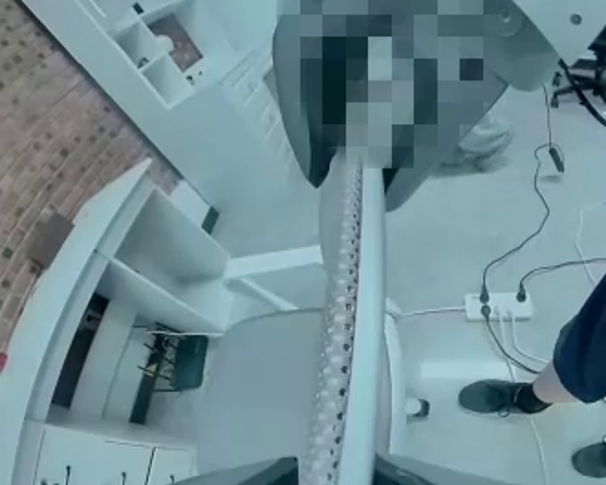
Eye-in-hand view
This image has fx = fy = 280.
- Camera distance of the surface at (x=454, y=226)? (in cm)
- Around 105 centimetres
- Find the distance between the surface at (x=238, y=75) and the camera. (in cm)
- Around 136 centimetres
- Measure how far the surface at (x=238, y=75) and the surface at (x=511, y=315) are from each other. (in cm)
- Around 156 centimetres
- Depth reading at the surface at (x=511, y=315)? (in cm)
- Around 71 centimetres
